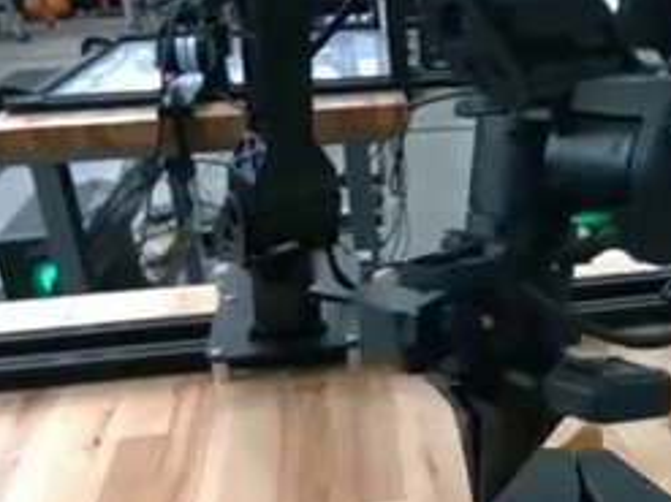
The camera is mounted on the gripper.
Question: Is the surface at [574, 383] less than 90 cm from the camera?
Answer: yes

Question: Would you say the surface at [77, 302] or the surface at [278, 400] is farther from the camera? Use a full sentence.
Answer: Between the surface at [77, 302] and the surface at [278, 400], the greater distance from the camera belongs to the surface at [77, 302].

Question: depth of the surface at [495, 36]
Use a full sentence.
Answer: Relative to the camera, the surface at [495, 36] sits at a depth of 38.4 cm.

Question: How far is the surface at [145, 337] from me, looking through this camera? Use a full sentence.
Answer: The range from the camera to the surface at [145, 337] is 79.3 cm.

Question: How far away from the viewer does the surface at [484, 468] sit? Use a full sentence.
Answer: Looking through the camera, the surface at [484, 468] is about 44.3 cm away.

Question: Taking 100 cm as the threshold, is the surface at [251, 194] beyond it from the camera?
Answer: no

